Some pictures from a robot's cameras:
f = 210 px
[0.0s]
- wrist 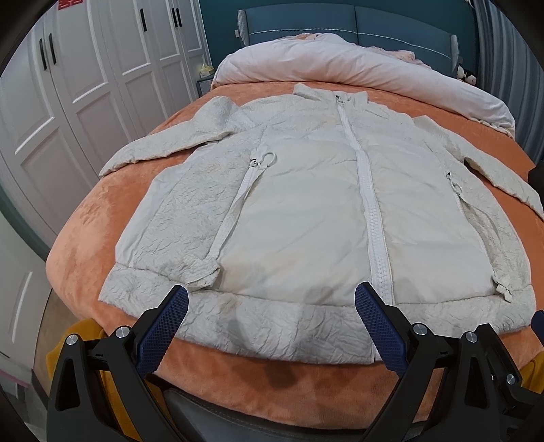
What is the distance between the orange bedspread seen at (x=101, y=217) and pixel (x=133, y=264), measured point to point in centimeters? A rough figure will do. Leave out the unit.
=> 22
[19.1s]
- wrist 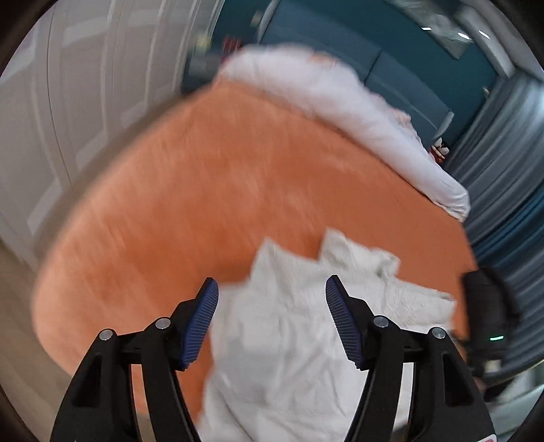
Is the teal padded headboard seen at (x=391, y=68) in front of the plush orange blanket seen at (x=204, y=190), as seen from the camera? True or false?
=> False
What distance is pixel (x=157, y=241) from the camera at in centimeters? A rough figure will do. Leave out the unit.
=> 31
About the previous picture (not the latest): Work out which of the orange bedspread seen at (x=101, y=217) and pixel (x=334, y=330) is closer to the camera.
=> pixel (x=334, y=330)
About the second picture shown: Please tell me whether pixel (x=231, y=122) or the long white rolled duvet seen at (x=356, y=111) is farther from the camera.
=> long white rolled duvet seen at (x=356, y=111)
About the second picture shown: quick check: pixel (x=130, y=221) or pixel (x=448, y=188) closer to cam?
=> pixel (x=130, y=221)
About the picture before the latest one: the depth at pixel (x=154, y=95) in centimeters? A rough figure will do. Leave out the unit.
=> 109
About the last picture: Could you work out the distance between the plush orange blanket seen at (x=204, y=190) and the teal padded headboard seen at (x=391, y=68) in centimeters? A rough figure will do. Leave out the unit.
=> 185
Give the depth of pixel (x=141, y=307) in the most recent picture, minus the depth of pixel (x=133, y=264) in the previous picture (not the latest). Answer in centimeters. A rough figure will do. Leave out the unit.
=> 5
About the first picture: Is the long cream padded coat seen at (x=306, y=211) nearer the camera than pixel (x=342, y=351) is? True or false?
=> False
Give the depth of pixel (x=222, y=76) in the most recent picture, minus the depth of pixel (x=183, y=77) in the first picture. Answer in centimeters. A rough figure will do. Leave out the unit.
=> -54
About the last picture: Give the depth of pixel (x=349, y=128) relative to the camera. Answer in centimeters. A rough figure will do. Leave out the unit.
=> 85
